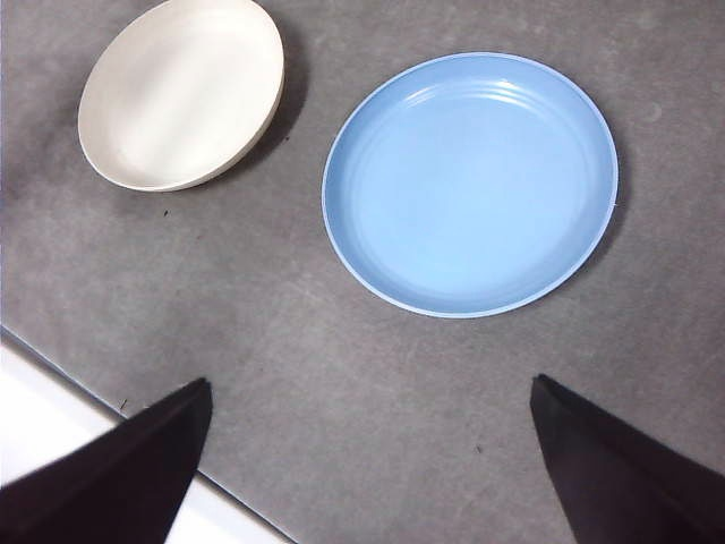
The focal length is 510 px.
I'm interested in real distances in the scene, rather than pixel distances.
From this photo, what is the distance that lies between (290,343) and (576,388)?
0.638ft

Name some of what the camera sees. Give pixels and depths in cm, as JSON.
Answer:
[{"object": "blue plate", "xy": [472, 183], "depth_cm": 37.0}]

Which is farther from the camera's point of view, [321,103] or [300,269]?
[321,103]

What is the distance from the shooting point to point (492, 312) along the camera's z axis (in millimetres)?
326

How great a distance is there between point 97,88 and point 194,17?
0.111 m

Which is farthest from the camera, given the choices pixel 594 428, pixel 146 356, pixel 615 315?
pixel 146 356

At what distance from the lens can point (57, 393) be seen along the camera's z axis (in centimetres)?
40.8

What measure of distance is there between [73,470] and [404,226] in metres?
0.307

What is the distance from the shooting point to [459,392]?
33.3cm

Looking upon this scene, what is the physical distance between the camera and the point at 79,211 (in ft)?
1.518

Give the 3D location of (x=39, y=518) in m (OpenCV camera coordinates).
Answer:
(-0.045, 0.034, 0.069)

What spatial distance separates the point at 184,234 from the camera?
0.426 meters

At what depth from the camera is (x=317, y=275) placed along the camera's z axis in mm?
383

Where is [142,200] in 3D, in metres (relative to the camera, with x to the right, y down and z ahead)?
(-0.201, -0.062, 0.449)

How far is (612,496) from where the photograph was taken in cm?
8.8

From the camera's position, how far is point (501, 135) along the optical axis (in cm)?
37.4

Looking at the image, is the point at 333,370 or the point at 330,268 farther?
the point at 330,268

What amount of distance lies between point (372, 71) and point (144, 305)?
267 millimetres
